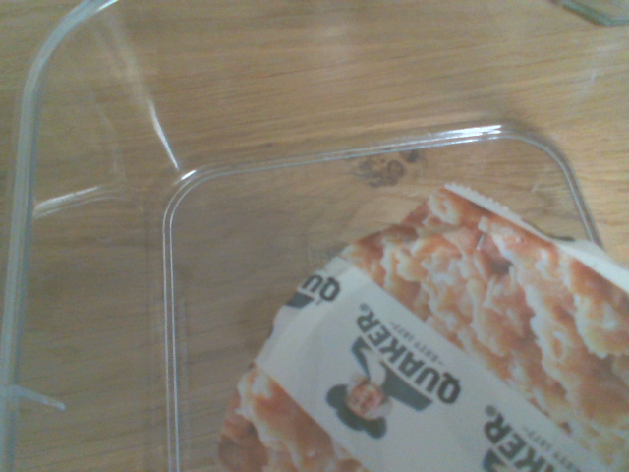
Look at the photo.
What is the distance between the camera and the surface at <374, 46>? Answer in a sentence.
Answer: The z-distance from the camera to the surface at <374, 46> is 39.6 cm.
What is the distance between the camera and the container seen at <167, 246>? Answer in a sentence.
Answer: The z-distance from the camera to the container seen at <167, 246> is 37.7 cm.
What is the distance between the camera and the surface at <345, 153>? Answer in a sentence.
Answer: The z-distance from the camera to the surface at <345, 153> is 40.8 cm.
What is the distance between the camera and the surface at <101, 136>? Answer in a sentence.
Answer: The z-distance from the camera to the surface at <101, 136> is 37.4 cm.
